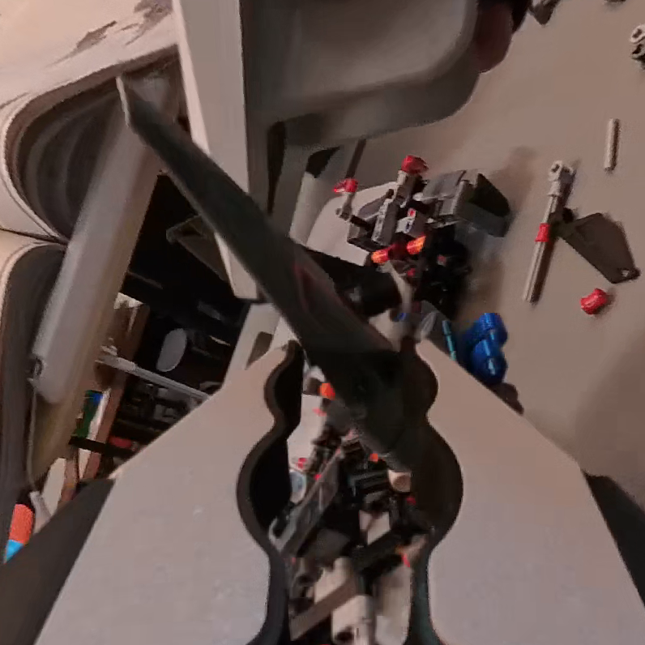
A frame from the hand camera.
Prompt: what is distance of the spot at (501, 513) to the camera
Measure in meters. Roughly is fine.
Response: ~0.08 meters

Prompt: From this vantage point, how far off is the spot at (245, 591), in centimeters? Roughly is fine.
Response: ~7 centimeters

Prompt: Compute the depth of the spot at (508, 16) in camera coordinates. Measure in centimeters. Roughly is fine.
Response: ~16 centimeters

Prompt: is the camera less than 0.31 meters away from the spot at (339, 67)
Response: yes

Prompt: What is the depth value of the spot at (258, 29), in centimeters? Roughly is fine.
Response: ~14 centimeters

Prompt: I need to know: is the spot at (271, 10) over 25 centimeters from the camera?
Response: no

